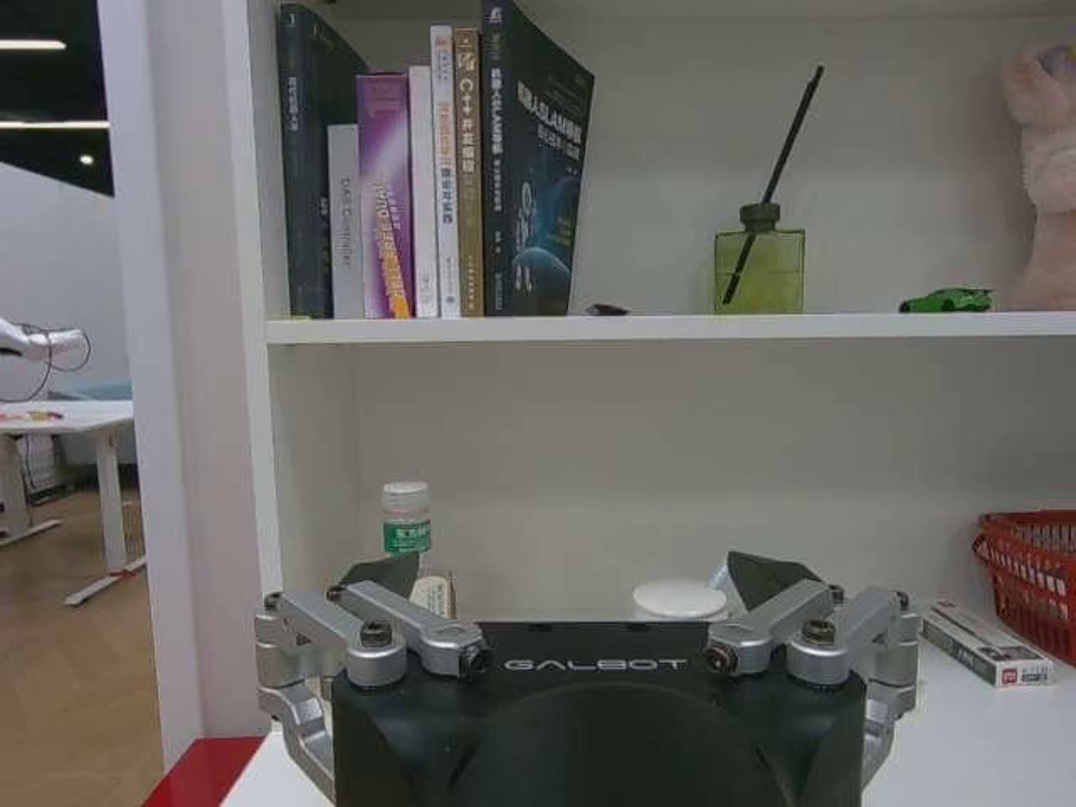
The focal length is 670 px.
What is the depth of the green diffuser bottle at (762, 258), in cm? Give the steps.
Physical size ≈ 8.7 cm
Opposite edges: (715, 258), (802, 258)
Size in the image = 802 - 715 = 87 px
Depth = focal length · physical size / size in the image = 670 · 8.7 / 87 = 67.0 cm
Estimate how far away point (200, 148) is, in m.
0.74
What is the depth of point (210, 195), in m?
0.74
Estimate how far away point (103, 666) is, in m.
2.21
